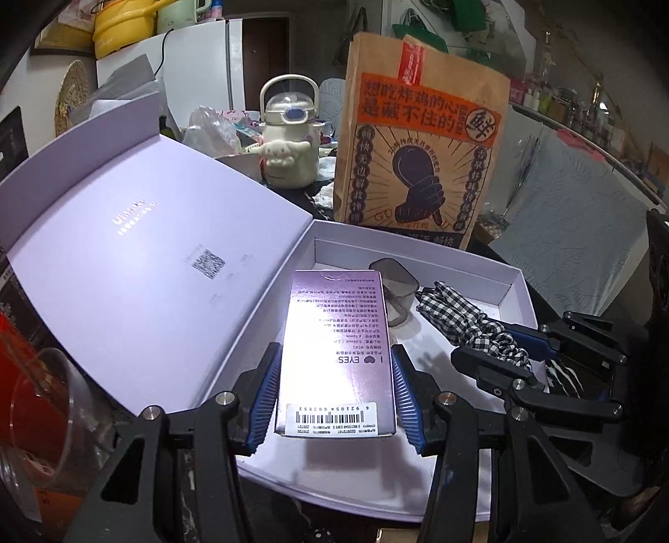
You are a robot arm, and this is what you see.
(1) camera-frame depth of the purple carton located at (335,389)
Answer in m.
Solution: 0.101 meters
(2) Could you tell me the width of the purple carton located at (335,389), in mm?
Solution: 48 millimeters
